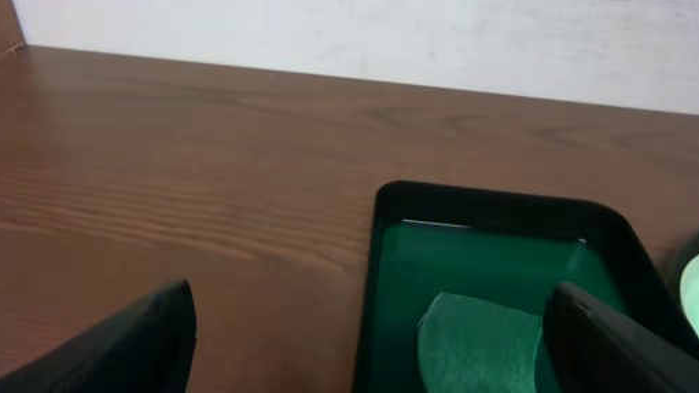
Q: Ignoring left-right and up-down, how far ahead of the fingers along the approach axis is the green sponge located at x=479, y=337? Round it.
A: roughly 10 centimeters
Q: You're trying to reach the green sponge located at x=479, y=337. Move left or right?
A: right
